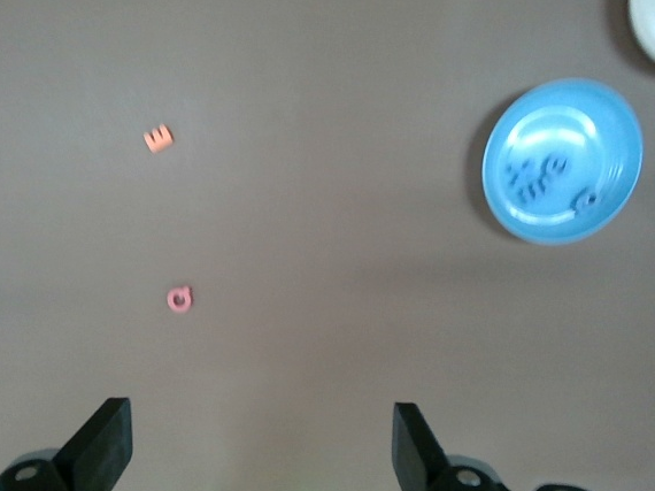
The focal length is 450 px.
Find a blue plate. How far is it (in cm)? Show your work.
Location: (561, 167)
Opposite edges: (524, 238), (601, 83)
Size in the image = √((601 − 524)² + (238 − 83)²) = 173 px
True size ≈ 20.2 cm
Depth = focal length × true size ÷ size in the image = 450 × 20.2 ÷ 173 = 52.5 cm
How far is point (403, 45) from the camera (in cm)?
54.7
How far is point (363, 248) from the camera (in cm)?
60.4
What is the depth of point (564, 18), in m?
0.537
